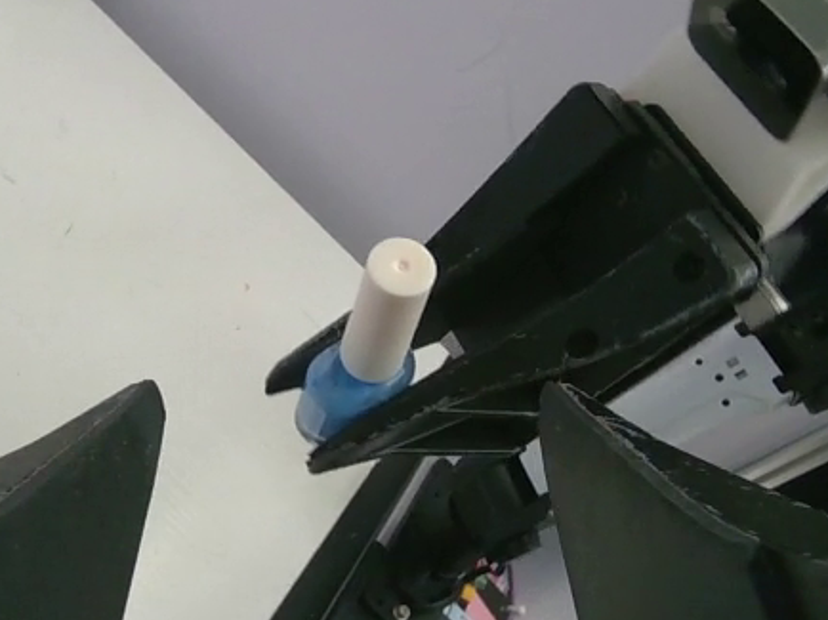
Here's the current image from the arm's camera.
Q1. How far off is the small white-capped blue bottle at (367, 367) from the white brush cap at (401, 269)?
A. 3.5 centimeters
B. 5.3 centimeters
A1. A.

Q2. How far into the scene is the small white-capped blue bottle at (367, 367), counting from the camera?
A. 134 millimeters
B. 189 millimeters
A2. B.

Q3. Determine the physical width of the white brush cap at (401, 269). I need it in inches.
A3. 0.6 inches.

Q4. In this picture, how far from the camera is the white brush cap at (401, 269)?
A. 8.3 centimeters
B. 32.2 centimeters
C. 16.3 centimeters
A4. C.

